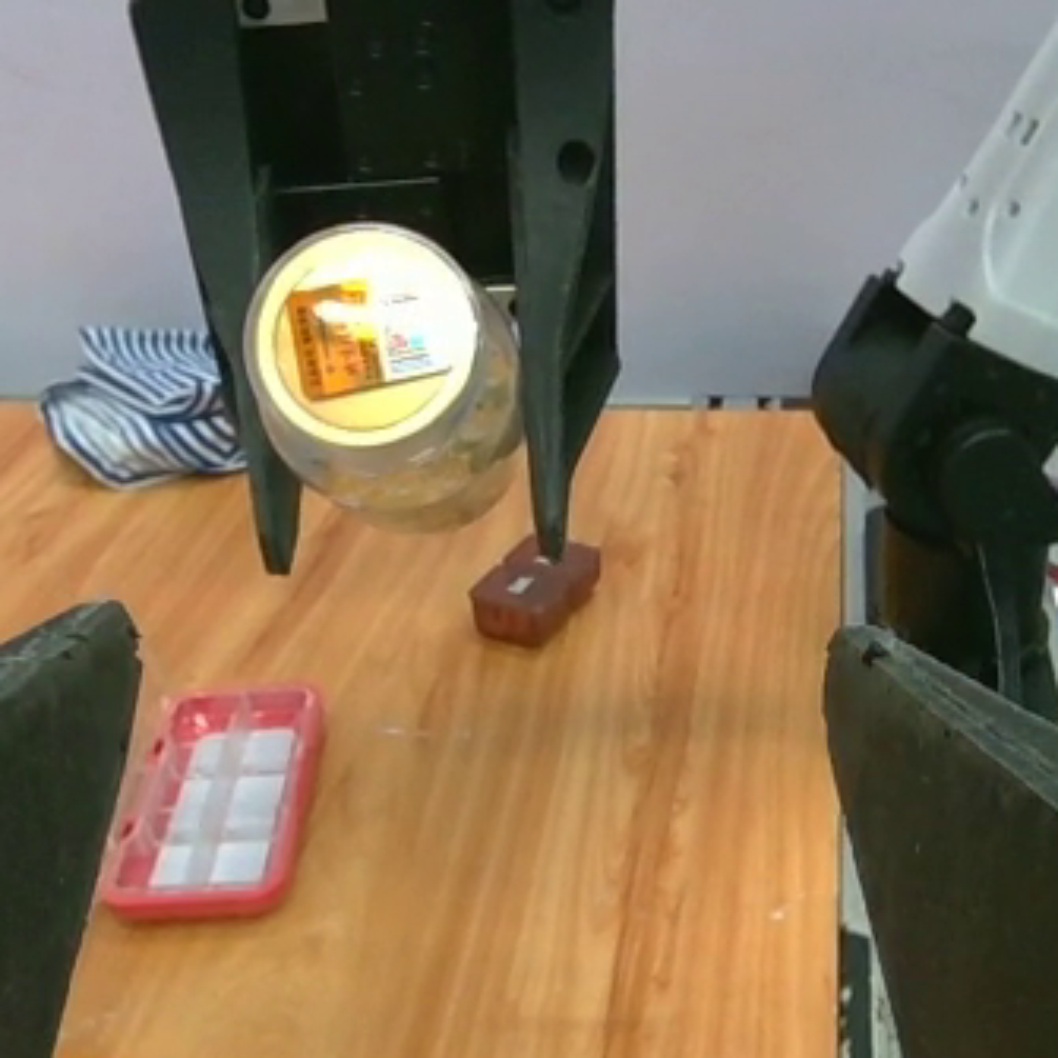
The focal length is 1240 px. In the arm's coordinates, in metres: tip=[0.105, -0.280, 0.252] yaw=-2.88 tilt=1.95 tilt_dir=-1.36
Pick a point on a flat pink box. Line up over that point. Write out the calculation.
Flat pink box: at (213, 797)
Going straight down, the gripper lands: below the image
Error right in the image ~ -0.133 m
Error up in the image ~ 0.238 m
Image right, in the arm's axes = (cos(yaw), sin(yaw)) = (cos(-2.88), sin(-2.88)) = (-0.966, -0.259)
Image up, in the arm's axes = (-sin(yaw), cos(yaw)) = (0.259, -0.966)
Move = error right * image right + error up * image up = -0.133 * (-0.966, -0.259) + 0.238 * (0.259, -0.966) = (0.190, -0.195) m
Goal = tip + move = (0.105, -0.280) + (0.190, -0.195) = (0.295, -0.475) m
Length of the move = sqrt(0.190**2 + (-0.195)**2) = 0.272 m
Lined up before the move (within 0.02 m)? 0.272 >= 0.02, so no
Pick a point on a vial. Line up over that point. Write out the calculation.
Vial: at (383, 374)
Going straight down, the gripper lands: below the image
Error right in the image ~ -0.014 m
Error up in the image ~ 0.062 m
Image right, in the arm's axes = (cos(yaw), sin(yaw)) = (cos(-2.88), sin(-2.88)) = (-0.966, -0.259)
Image up, in the arm's axes = (-sin(yaw), cos(yaw)) = (0.259, -0.966)
Move = error right * image right + error up * image up = -0.014 * (-0.966, -0.259) + 0.062 * (0.259, -0.966) = (0.030, -0.056) m
Goal = tip + move = (0.105, -0.280) + (0.030, -0.056) = (0.135, -0.336) m
Length of the move = sqrt(0.030**2 + (-0.056)**2) = 0.064 m
Lined up before the move (within 0.02 m)? 0.064 >= 0.02, so no
